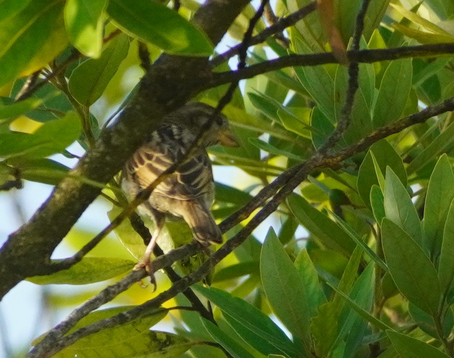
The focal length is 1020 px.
[request] Quick check: the bird wider than 4 cm?
[reply] yes
[request] Next: the thin twig at <168, 268> or the bird, which is closer to the camera?
[reply] the thin twig
